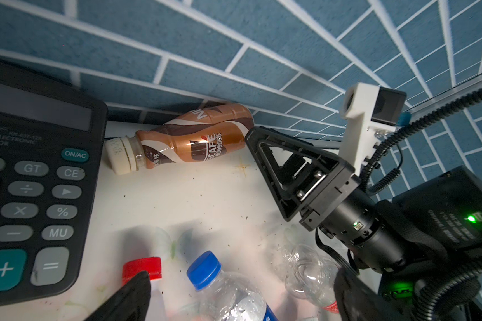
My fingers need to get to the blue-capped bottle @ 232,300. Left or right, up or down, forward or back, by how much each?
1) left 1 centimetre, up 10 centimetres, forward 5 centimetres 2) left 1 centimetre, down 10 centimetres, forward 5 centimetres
2) left 1 centimetre, down 10 centimetres, forward 5 centimetres
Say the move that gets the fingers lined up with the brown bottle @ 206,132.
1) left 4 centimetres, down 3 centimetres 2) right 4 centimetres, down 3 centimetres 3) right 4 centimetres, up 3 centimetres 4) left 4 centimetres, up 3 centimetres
4) left 4 centimetres, up 3 centimetres
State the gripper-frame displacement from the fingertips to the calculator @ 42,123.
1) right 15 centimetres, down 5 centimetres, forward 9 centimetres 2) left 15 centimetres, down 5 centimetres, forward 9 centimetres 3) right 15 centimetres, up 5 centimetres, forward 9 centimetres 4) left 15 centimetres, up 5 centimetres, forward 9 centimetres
4) left 15 centimetres, up 5 centimetres, forward 9 centimetres
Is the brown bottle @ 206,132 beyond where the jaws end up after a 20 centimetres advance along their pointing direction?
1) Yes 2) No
2) No
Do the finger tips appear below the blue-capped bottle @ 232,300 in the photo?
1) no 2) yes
1) no
